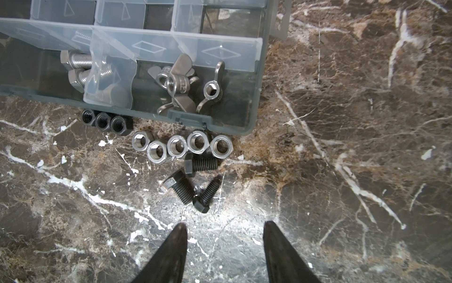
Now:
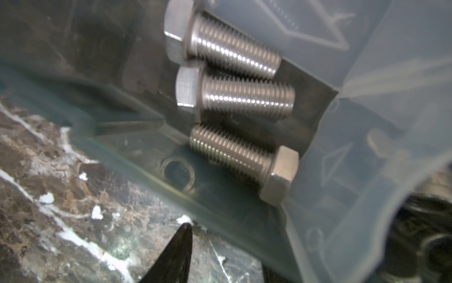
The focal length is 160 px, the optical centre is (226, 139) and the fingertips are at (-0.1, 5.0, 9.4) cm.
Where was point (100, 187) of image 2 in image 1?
[63, 145]
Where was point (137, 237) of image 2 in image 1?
[83, 163]
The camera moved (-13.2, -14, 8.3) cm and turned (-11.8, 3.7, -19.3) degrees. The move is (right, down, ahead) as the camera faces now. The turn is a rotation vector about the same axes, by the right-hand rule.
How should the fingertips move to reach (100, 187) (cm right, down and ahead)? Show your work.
Match in image 1: (63, 145)
Lens distortion: small
Corrected for the turn = (63, 145) rotated by (11.8, -3.7, 19.3) degrees = (45, 48)
Parallax in y = 48 - 187 = -139 px
Pixels from centre = 48 - 139 = -91 px
Depth = (focal length · move down - pixels from centre · move ahead) / parallax = (160 · (-14) - (-91) · 8.3) / (-139) = (-2240 - (-755.3)) / (-139) = -1484.7 / (-139) = 10.7 cm
Right of the camera ≈ -8.5 cm
Down from the camera ≈ 3.0 cm
From the fingertips = (right, down, depth) - fingertips = (-8.5, 3.0, 10.7) - (-0.1, 5.0, 9.4) = (-8.4, -2.0, 1.3) cm
Between the fingers? no
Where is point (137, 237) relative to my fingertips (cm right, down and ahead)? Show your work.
Match in image 1: (83, 163)
Lens distortion: small
Corrected for the turn = (83, 163) rotated by (11.8, -3.7, 19.3) degrees = (66, 76)
Parallax in y = 76 - 237 = -161 px
Pixels from centre = 76 - 139 = -63 px
Depth = (focal length · move down - pixels from centre · move ahead) / parallax = (160 · (-14) - (-63) · 8.3) / (-161) = (-2240 - (-522.9)) / (-161) = -1717.1 / (-161) = 10.7 cm
Right of the camera ≈ -6.0 cm
Down from the camera ≈ 6.1 cm
From the fingertips = (right, down, depth) - fingertips = (-6.0, 6.1, 10.7) - (-0.1, 5.0, 9.4) = (-5.9, 1.1, 1.3) cm
Between the fingers? no
